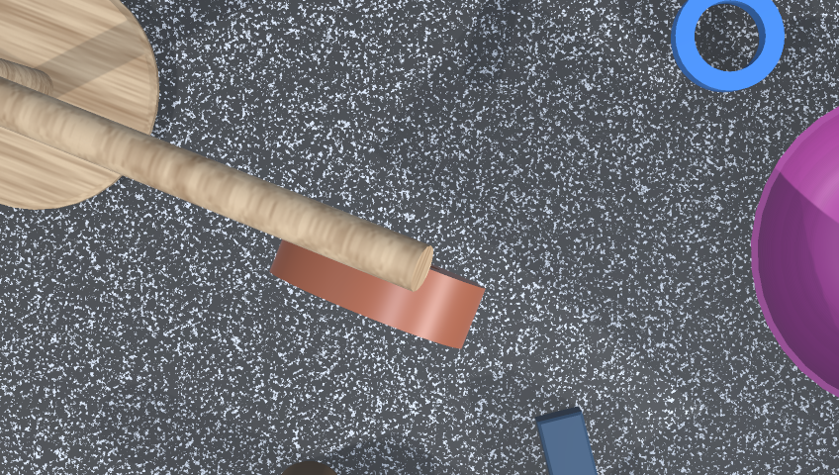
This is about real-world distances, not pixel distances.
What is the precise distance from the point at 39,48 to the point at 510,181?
0.222 m

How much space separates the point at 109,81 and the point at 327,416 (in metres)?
0.182

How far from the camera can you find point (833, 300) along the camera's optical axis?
100.4 cm

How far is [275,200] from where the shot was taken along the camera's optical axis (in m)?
0.607

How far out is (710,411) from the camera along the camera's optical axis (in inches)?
39.75

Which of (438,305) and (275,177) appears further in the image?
(275,177)

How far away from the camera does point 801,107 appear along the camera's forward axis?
1006 mm

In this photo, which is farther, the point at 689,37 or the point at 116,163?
the point at 689,37

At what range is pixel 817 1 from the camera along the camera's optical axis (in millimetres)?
1005

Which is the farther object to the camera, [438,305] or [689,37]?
[689,37]

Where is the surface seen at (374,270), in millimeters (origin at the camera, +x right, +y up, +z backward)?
(-12, -9, -599)

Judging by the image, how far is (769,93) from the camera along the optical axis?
1.006m

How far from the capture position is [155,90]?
3.263 ft

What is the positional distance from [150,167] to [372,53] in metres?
0.397

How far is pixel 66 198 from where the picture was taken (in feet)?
3.259

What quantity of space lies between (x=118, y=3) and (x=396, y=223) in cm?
16.0

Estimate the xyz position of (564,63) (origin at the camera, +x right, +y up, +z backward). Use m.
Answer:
(0.066, 0.079, -1.006)

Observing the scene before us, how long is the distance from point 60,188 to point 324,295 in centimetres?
39.6

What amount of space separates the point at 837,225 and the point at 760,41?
9.1 cm

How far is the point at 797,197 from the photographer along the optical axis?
39.11 inches

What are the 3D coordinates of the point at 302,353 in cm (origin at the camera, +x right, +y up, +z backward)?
(-5.4, -5.3, -100.9)
